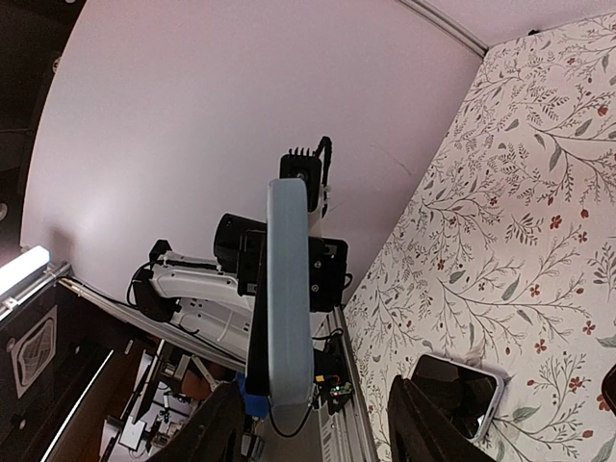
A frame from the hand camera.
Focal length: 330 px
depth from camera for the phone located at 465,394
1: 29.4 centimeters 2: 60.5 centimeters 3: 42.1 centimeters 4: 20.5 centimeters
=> 1
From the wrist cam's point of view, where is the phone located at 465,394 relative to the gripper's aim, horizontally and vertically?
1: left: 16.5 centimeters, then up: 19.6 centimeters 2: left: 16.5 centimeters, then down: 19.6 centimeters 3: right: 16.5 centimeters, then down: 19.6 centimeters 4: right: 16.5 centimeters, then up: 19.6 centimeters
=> 3
